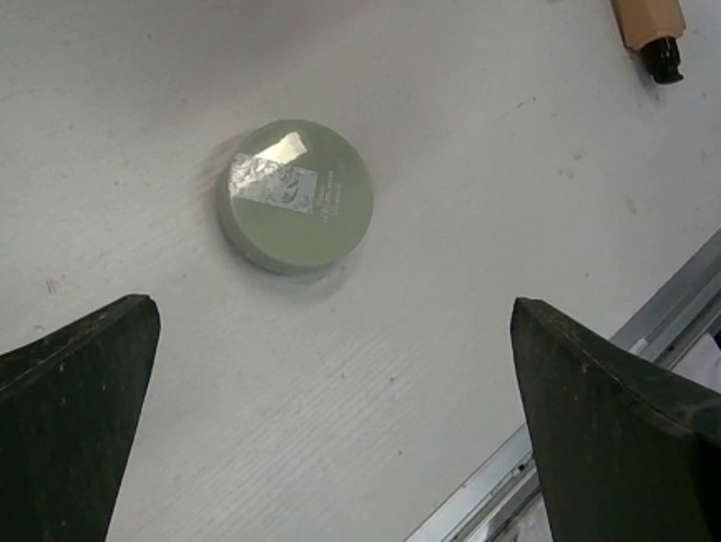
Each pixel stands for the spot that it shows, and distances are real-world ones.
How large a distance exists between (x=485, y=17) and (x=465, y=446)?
0.900ft

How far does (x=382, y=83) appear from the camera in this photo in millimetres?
386

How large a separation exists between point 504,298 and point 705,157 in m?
0.223

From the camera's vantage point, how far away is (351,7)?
38.7cm

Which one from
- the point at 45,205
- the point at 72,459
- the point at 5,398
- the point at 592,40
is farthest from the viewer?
the point at 592,40

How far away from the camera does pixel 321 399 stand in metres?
0.337

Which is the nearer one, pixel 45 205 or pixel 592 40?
pixel 45 205

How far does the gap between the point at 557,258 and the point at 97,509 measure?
34.4 centimetres

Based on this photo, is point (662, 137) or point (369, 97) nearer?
point (369, 97)

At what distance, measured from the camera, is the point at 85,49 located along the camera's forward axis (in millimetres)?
321

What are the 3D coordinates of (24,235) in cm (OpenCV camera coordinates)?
(-15.4, -1.6, 29.5)

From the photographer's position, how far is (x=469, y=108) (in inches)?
16.06

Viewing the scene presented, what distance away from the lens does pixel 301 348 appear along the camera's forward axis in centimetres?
33.8

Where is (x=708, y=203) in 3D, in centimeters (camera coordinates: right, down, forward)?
(25.7, -5.0, 47.9)

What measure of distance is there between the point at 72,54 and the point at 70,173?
6.3 cm

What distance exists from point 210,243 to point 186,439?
9.5cm

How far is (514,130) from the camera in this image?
41.9 centimetres

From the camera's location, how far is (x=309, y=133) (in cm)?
33.0

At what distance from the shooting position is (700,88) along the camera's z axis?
50.0 cm

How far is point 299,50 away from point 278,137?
7.5cm

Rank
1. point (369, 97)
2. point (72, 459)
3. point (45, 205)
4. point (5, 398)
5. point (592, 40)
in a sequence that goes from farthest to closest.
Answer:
point (592, 40)
point (369, 97)
point (45, 205)
point (72, 459)
point (5, 398)

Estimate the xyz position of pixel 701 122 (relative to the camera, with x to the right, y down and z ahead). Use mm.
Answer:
(261, -114, 493)

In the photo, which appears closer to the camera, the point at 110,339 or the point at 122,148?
the point at 110,339
